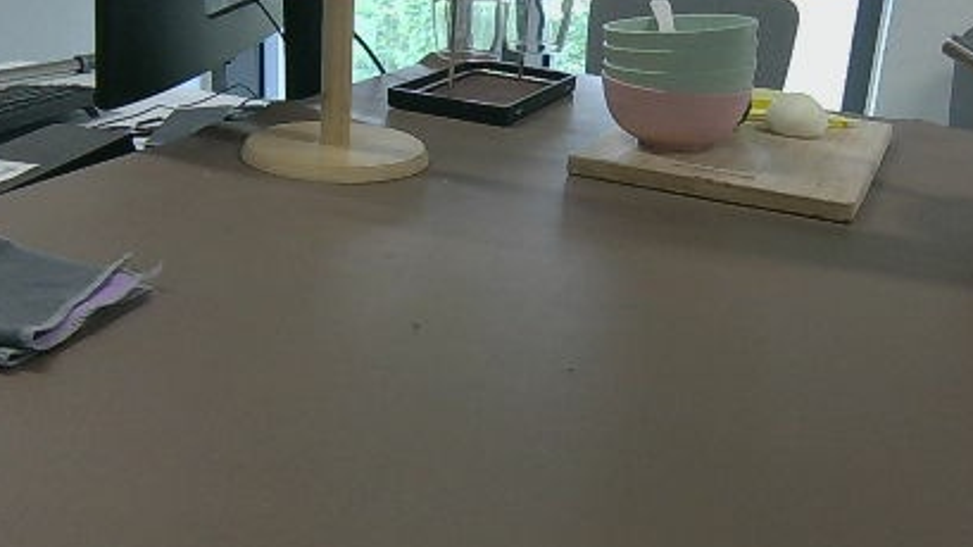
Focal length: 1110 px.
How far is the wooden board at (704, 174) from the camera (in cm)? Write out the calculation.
Physical size ≈ 24.5 cm
Edges: (591, 177), (874, 171)
Apparent size = √((874 - 591)² + (177 - 171)²) = 283 px
Distance = focal length · physical size / apparent size = 1110 · 24.5 / 283 = 96.1 cm
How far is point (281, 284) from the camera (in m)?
0.643
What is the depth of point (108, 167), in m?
0.825
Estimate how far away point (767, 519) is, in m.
0.453
